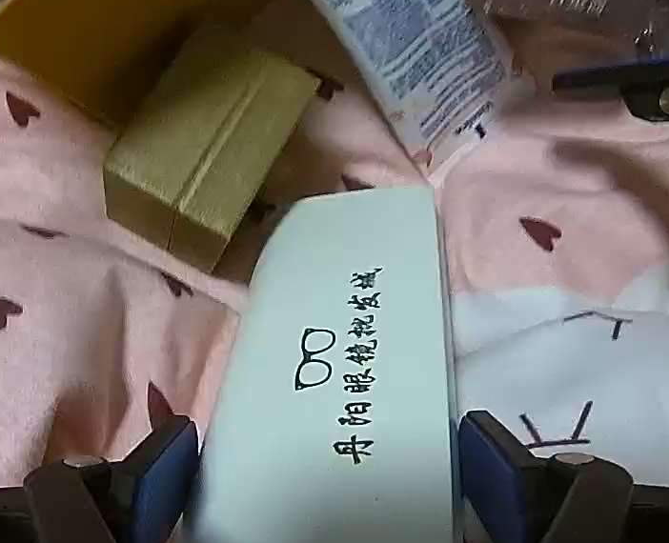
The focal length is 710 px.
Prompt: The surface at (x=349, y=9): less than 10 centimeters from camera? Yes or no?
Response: no

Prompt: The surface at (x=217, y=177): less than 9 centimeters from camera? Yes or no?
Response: no

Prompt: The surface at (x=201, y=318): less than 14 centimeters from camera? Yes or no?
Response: no

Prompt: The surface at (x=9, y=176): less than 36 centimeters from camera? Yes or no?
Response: yes

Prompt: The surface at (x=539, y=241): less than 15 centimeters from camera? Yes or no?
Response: no

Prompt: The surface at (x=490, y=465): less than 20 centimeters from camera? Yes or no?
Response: yes

